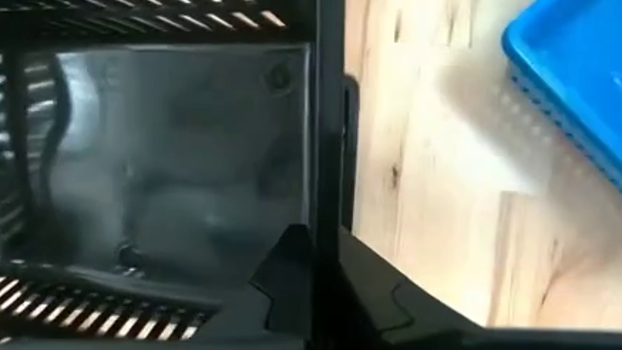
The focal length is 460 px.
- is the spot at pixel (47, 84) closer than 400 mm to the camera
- yes
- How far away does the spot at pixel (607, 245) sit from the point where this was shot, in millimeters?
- About 242 mm from the camera.
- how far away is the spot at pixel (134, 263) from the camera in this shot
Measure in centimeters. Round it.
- Looks like 24 cm.
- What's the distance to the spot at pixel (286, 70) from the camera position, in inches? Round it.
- About 8 in from the camera.
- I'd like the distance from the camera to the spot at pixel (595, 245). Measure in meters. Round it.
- Maybe 0.24 m.
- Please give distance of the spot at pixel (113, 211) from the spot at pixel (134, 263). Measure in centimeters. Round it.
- About 3 cm.
